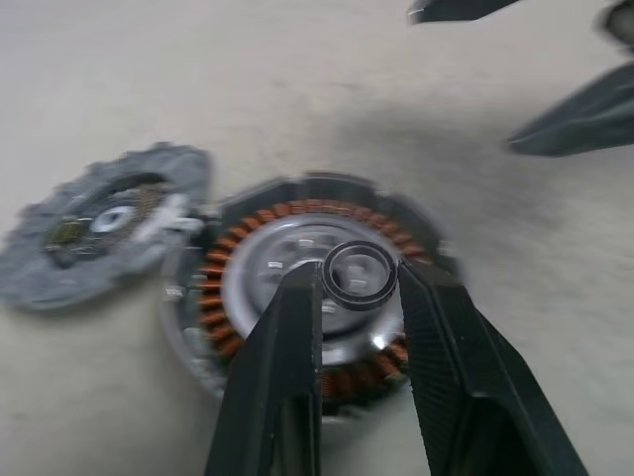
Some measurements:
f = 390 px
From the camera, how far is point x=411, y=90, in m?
0.231 m

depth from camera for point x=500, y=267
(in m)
0.142 m

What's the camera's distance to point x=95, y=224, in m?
0.153 m

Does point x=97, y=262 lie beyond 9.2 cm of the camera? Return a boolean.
True

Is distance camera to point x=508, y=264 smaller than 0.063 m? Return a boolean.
False

